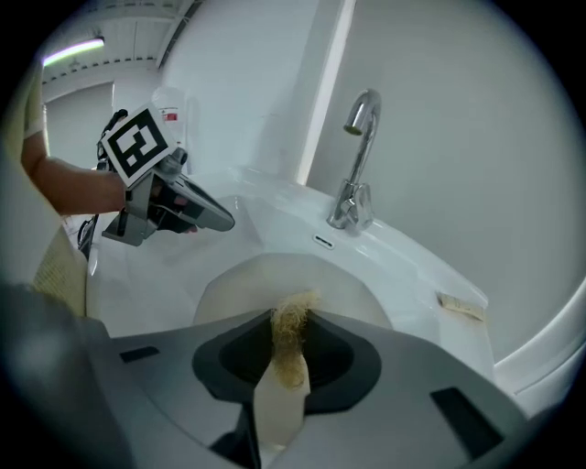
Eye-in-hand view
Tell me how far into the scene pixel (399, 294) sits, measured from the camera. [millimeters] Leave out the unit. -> 234
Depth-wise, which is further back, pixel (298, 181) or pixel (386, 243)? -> pixel (298, 181)
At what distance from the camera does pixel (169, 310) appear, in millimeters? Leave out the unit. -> 181
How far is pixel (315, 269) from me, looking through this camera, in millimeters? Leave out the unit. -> 311
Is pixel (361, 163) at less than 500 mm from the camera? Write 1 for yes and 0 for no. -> 1
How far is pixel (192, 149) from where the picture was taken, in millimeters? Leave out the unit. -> 761
